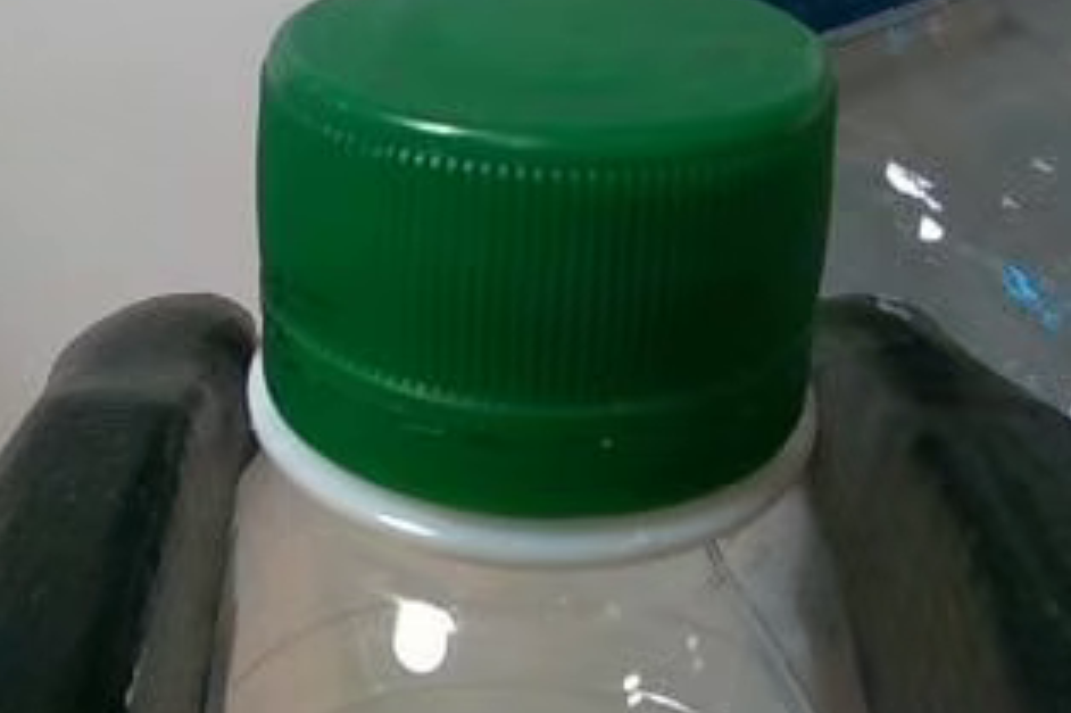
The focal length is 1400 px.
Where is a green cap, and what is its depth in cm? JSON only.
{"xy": [544, 179], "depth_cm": 6.3}
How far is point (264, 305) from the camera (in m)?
0.08
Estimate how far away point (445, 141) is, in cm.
6.4
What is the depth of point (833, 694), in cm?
7.6
